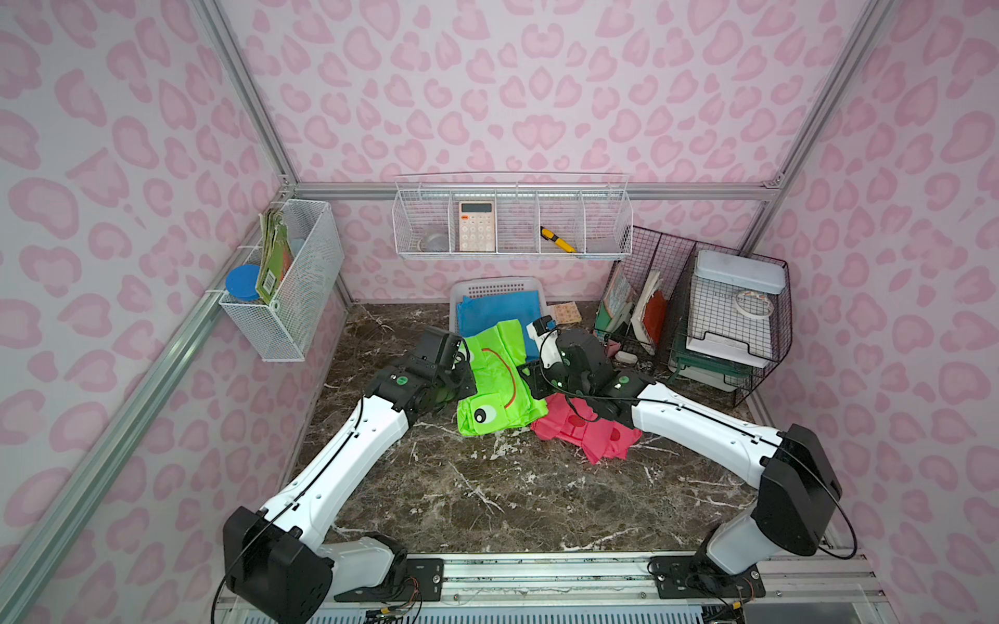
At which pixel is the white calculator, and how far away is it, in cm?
(476, 230), 95.9 cm
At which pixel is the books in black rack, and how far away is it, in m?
(649, 318), 1.076 m
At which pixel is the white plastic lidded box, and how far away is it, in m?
(725, 315), 0.907 m
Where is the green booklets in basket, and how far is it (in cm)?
(278, 252), 74.3 cm
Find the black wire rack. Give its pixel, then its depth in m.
(715, 321), 0.898 m
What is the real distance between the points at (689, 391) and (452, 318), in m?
0.653
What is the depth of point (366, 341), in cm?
113.9
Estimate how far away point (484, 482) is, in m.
0.874
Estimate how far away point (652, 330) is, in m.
1.085
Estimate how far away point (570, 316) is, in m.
1.186
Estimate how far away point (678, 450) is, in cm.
91.6
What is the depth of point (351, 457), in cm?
46.1
